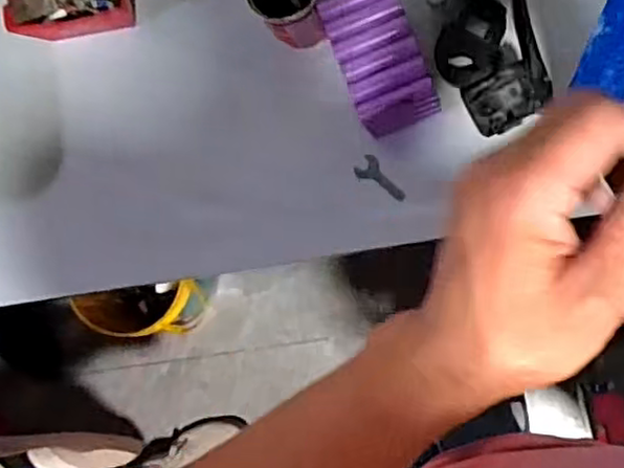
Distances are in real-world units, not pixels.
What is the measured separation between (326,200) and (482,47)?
26.4cm

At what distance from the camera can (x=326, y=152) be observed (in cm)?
77.4

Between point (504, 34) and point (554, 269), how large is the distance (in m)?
0.406

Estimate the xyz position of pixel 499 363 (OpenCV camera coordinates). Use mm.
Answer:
(76, 52, 279)

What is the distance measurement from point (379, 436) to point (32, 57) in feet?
1.951

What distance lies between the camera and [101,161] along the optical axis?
73.6 cm

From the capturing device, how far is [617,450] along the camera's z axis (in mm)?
393

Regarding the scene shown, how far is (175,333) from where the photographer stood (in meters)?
1.457

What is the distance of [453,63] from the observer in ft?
2.039

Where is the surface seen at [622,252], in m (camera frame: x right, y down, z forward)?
(0.120, 0.007, 0.259)

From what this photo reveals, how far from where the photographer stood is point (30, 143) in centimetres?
72.2

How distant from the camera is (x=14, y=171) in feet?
2.336

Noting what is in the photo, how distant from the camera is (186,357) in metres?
1.468

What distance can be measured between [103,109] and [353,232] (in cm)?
28.5

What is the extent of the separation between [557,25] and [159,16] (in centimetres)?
37.6

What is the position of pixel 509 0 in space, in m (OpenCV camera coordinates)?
(0.175, -0.205, 0.605)

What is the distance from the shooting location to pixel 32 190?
0.713m
